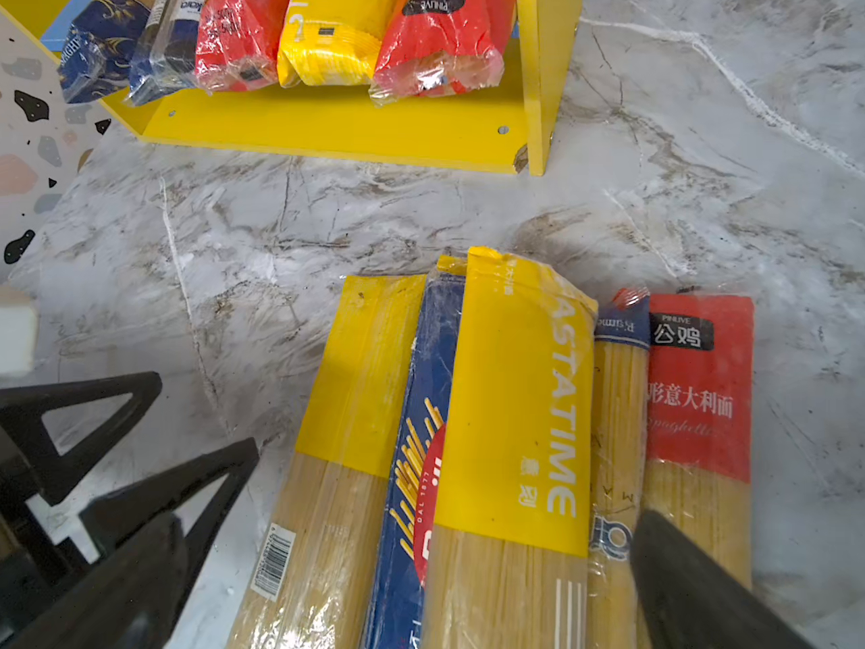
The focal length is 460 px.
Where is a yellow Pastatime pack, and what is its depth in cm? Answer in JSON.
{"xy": [515, 461], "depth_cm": 23.6}
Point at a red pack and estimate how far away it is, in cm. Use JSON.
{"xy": [699, 360], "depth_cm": 27.2}
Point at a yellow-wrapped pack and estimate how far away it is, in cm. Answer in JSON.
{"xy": [294, 639], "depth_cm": 28.2}
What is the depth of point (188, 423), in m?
0.399
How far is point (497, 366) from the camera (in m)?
0.257
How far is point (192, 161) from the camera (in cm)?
54.7
